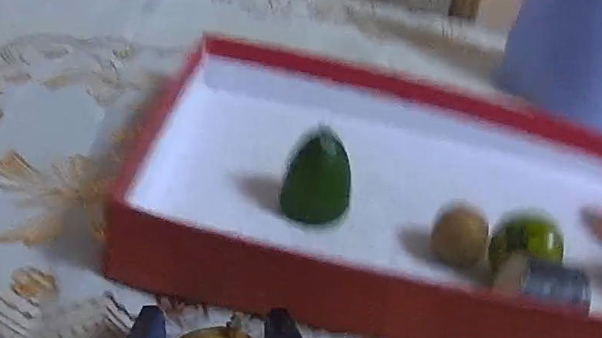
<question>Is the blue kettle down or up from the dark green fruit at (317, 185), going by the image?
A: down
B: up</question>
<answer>B</answer>
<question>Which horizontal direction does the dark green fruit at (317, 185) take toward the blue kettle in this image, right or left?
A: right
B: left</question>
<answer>A</answer>
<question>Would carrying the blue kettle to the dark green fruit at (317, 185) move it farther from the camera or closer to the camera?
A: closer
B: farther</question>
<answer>A</answer>
